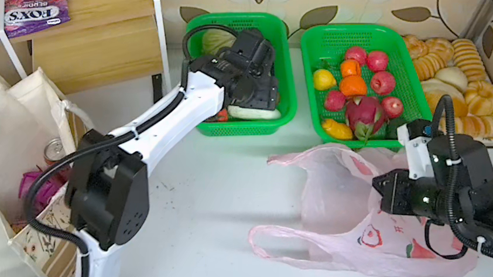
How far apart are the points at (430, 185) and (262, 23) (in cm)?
67.1
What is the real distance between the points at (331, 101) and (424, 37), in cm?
37.1
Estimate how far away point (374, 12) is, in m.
1.172
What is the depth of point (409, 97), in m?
1.030
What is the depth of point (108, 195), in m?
0.508
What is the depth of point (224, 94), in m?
0.643
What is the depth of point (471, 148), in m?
0.536
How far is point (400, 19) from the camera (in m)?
1.190
